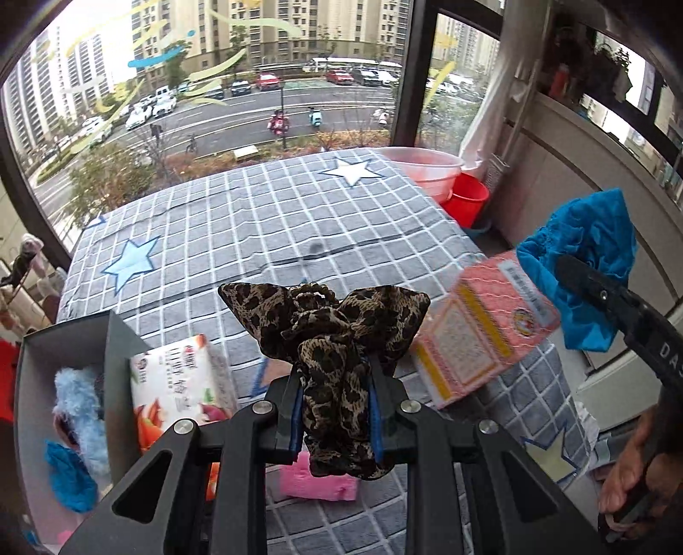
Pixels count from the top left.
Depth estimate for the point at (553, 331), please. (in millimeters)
140

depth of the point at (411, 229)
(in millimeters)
415

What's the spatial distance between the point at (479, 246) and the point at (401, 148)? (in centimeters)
64.7

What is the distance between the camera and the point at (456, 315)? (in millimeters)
190

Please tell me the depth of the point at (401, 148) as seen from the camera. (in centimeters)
99.1

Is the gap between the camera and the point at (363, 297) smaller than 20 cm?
yes

